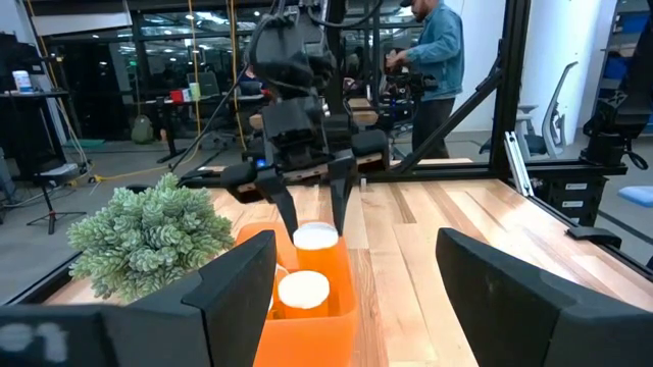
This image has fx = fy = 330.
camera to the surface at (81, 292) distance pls Its depth is about 41.9 centimeters.
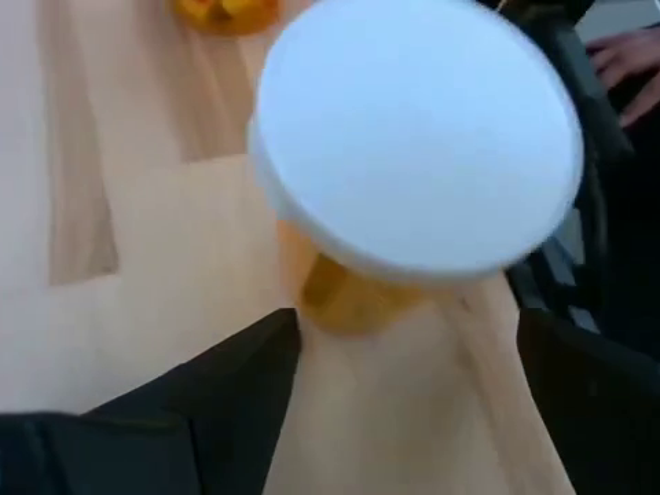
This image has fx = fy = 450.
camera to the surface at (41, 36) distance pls Its depth is about 13.1 centimeters.
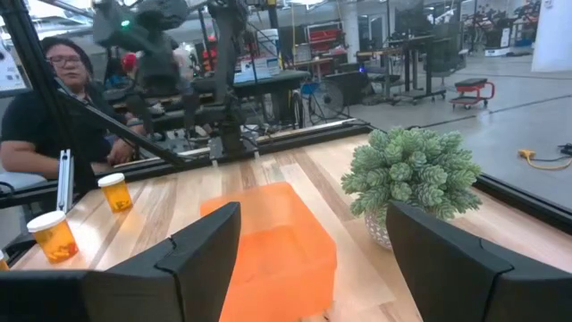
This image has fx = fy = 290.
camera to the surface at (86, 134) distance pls Its depth is about 67.9 centimeters.
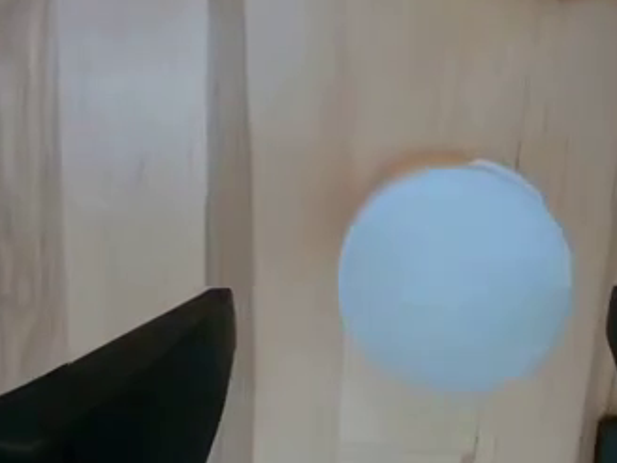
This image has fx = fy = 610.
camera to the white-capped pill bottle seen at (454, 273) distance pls Its depth is about 11.0 centimeters.
